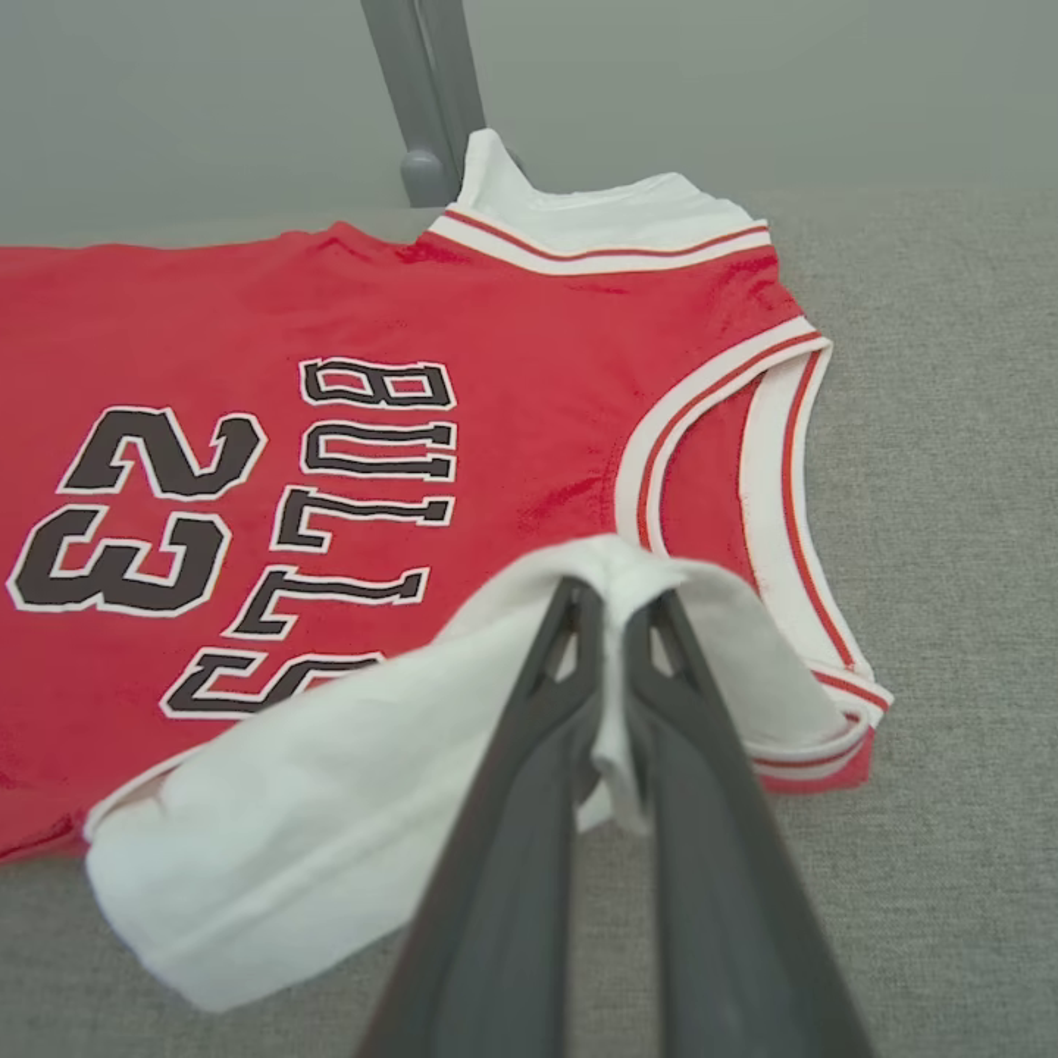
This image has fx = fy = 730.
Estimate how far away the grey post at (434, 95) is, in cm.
62.8
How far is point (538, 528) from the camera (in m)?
0.246
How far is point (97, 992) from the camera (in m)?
0.188
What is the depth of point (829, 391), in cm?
28.4
